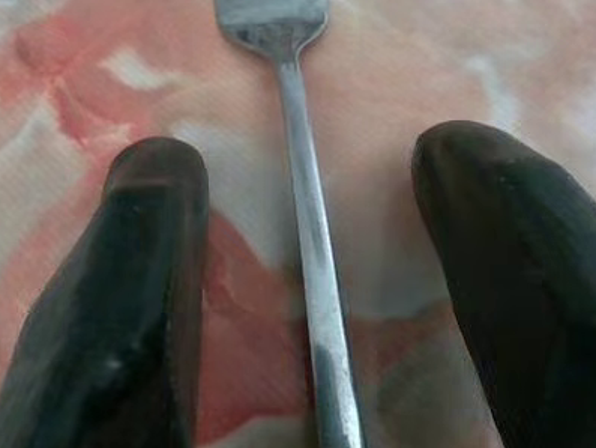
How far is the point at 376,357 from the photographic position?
0.097m

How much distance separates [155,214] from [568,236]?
0.149ft

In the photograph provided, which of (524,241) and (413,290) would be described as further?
(413,290)

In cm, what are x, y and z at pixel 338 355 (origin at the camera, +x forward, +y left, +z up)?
(8.8, -0.6, -1.9)

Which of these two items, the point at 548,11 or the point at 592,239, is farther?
the point at 548,11

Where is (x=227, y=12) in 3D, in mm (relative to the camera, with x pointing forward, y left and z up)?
(126, 15, 45)

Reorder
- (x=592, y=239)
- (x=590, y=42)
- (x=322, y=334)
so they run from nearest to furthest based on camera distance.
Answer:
(x=592, y=239) → (x=322, y=334) → (x=590, y=42)

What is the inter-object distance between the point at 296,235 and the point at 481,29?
0.213 ft

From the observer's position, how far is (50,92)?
0.118 metres

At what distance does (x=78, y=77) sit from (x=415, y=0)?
0.075 meters

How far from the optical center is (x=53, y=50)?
12.3cm

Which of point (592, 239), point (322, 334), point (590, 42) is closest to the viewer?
point (592, 239)

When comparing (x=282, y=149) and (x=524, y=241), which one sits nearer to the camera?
(x=524, y=241)

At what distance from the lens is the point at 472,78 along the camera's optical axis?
0.414 feet

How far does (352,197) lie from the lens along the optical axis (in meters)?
0.110

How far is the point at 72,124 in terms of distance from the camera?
0.379ft

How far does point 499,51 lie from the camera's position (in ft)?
0.422

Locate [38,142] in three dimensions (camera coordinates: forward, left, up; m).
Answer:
(0.112, 0.050, 0.016)

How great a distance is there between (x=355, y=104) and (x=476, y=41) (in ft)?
0.104

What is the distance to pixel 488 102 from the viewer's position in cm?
12.5

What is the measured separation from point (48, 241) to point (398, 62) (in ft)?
0.256

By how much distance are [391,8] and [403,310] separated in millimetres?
68

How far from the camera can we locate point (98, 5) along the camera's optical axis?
12.8cm
